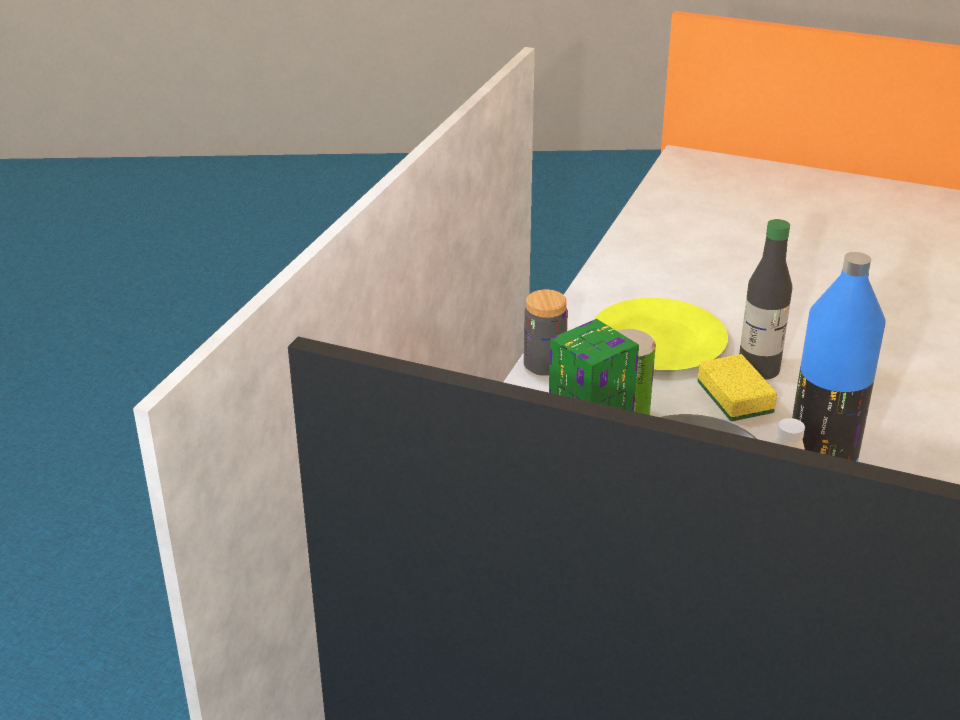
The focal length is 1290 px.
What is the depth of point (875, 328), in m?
1.484
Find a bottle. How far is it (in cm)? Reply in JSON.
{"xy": [840, 362], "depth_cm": 150.0}
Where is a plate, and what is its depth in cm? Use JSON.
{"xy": [671, 330], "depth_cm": 192.2}
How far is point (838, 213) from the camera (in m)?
2.252
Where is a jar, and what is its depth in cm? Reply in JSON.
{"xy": [542, 327], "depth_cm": 177.8}
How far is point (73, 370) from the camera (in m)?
3.461
